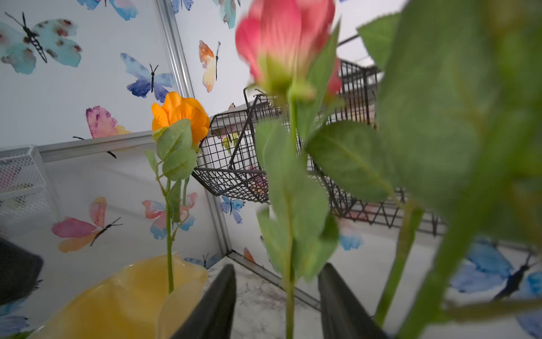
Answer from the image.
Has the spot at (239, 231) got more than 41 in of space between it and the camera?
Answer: no
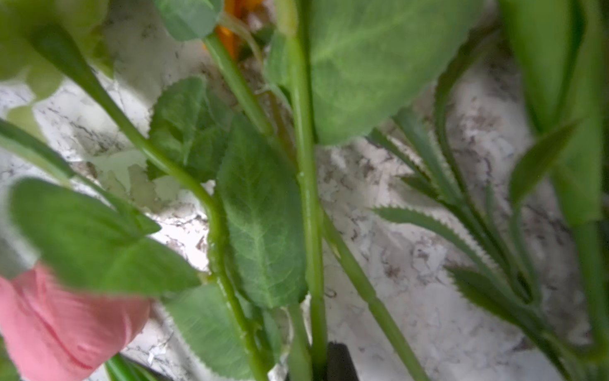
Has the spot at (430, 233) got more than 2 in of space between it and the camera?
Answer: yes
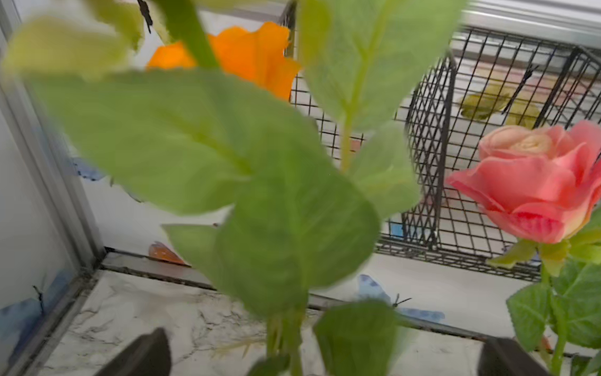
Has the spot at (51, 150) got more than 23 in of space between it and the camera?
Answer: no
